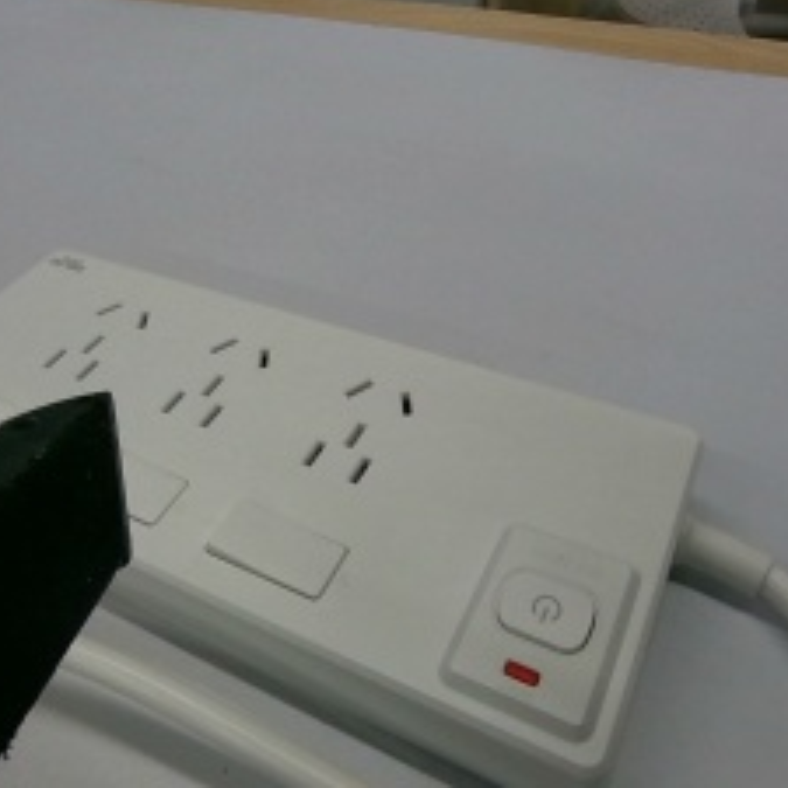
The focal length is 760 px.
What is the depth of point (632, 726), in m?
0.157
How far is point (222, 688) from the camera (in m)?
0.169
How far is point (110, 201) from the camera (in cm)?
32.1
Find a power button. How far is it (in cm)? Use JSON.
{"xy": [537, 611], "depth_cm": 14.8}
